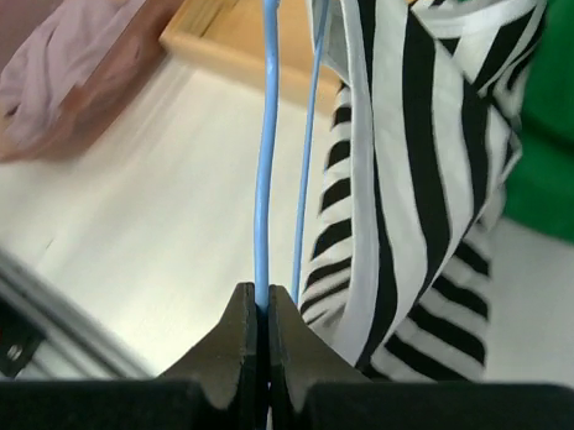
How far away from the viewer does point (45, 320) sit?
0.585 meters

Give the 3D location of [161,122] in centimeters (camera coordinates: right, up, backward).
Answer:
(-16.6, 12.2, -63.8)

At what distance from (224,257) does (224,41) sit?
0.988 feet

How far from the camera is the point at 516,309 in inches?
17.22

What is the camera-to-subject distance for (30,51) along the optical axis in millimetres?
692

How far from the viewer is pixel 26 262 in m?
0.624

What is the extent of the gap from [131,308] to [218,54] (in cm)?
31.8

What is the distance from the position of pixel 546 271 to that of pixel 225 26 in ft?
1.613

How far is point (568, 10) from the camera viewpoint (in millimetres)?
286

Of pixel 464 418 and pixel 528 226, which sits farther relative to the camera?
pixel 528 226

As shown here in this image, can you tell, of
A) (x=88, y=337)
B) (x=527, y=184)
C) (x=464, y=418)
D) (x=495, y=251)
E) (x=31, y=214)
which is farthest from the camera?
(x=31, y=214)

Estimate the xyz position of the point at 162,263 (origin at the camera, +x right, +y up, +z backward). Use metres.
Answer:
(-0.146, -0.057, -0.561)

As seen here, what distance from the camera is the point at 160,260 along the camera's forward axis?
565 mm

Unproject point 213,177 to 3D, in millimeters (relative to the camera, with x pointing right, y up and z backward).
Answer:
(-89, 45, -583)

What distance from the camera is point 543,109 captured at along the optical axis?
384 millimetres

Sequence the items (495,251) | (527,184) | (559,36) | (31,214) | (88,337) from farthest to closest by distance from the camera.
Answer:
1. (31,214)
2. (88,337)
3. (495,251)
4. (527,184)
5. (559,36)

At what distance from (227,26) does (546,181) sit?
44.7 centimetres

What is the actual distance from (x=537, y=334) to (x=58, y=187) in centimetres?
59.6

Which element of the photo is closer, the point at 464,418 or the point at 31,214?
the point at 464,418

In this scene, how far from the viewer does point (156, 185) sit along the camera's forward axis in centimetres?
60.4

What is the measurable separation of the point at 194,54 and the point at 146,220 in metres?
0.220

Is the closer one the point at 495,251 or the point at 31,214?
the point at 495,251

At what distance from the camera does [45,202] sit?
65.1 centimetres
